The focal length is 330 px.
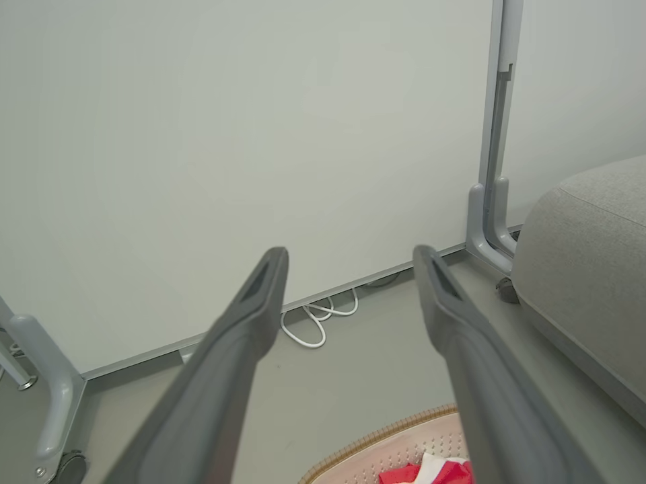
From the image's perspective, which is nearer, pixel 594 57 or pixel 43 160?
pixel 43 160

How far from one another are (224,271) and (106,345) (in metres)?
0.268

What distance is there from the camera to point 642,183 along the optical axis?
420 millimetres

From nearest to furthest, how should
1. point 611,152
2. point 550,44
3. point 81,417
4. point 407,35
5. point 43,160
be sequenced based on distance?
1. point 43,160
2. point 407,35
3. point 550,44
4. point 81,417
5. point 611,152

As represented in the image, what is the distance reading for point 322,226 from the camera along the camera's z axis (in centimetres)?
69.7

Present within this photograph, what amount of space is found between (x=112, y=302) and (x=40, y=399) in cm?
35.2

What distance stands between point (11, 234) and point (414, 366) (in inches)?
28.70

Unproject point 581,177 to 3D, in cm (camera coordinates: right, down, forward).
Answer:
(43.9, -10.9, 50.3)

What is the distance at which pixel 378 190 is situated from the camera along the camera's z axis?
695mm

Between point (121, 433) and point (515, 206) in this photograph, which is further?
point (515, 206)

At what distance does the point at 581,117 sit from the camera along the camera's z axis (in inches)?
29.60

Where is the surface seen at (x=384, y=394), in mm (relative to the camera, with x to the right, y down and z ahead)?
(118, 288, 618)

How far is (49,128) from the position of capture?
494 mm

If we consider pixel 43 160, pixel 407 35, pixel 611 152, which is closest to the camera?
pixel 43 160

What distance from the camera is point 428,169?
0.707m

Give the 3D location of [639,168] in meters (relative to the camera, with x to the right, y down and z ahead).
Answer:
(0.508, -0.118, 0.459)

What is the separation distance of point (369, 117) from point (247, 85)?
0.224m

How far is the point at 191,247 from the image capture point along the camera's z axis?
0.637m

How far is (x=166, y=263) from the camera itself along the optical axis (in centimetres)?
63.8

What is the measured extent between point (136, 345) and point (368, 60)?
0.712 m

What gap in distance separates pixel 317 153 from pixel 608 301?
52.2 cm

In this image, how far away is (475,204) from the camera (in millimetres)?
786
